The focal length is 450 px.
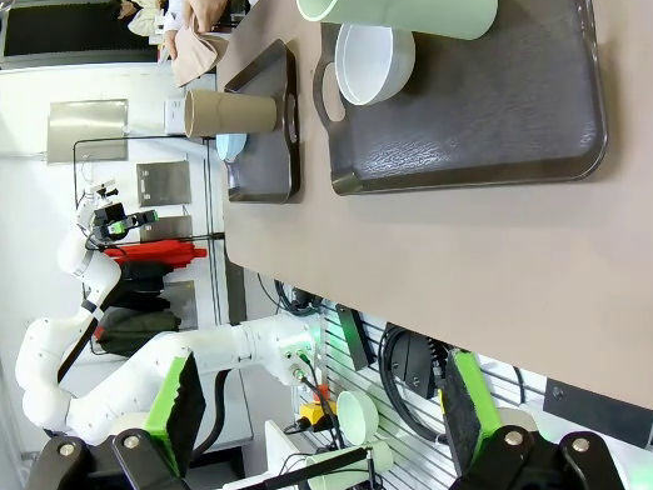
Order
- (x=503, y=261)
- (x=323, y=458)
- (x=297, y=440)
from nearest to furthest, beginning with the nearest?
(x=503, y=261), (x=323, y=458), (x=297, y=440)

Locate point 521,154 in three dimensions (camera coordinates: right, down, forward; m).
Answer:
(0.164, -0.076, 0.352)

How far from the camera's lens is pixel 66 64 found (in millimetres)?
3645

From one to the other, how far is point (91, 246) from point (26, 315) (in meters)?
3.516

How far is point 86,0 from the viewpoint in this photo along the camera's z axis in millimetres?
3643

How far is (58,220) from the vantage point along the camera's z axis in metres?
3.706

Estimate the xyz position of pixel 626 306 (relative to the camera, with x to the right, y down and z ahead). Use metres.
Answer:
(0.219, 0.045, 0.279)

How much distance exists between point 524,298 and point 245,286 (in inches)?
153.39

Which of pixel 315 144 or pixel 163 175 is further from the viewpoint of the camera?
pixel 163 175

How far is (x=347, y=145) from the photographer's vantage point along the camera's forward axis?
1.936 feet

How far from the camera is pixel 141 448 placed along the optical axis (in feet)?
0.298

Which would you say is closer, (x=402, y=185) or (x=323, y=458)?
(x=402, y=185)

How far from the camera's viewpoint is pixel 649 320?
261 millimetres

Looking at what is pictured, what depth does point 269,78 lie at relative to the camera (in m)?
0.820

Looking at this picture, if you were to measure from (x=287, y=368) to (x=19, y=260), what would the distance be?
3.721 meters

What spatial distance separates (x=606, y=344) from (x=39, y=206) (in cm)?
441.7

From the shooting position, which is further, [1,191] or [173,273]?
[173,273]

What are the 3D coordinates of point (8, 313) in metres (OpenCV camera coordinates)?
(-3.017, 0.651, 3.524)

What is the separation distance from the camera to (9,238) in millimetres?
3499

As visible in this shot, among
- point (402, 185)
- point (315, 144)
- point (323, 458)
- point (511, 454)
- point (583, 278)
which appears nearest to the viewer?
point (511, 454)

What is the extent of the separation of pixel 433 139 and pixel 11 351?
4.568 meters

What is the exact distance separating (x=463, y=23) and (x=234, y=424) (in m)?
4.769

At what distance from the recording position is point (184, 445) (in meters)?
0.113
